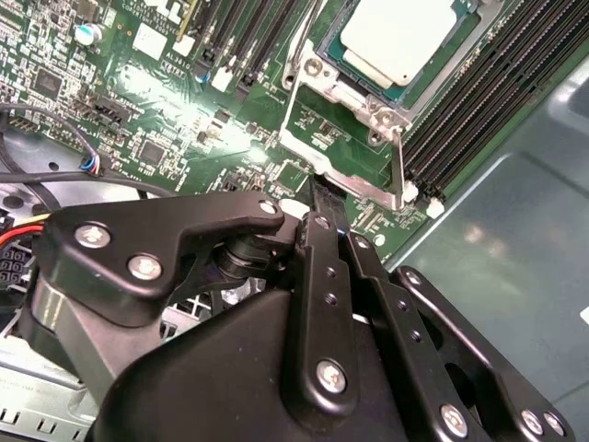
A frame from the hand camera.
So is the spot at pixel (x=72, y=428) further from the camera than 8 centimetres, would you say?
yes
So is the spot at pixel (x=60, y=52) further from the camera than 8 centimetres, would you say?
yes
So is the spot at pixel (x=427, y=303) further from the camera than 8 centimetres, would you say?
yes
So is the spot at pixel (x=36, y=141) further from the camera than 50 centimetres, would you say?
no
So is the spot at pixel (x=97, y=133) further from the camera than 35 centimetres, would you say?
no
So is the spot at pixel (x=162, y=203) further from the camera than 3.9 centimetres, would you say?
yes
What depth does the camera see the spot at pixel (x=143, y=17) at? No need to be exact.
17 centimetres
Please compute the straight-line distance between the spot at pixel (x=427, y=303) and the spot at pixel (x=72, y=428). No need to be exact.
20 centimetres
